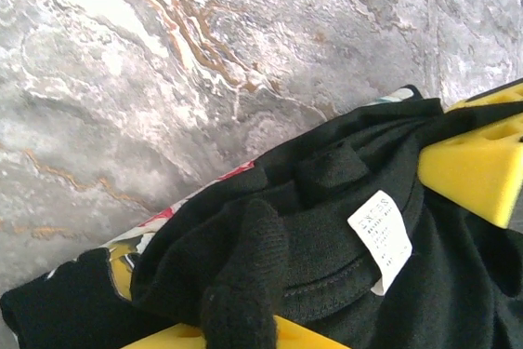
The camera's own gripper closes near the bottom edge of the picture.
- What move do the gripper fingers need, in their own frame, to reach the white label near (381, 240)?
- Move the gripper 1.8 inches to the right, 0.4 inches up and 1.2 inches forward.
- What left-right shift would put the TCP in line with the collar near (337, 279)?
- Should be 1.1 inches to the right.
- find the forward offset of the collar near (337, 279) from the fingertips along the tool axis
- 0.6 inches from the fingertips.
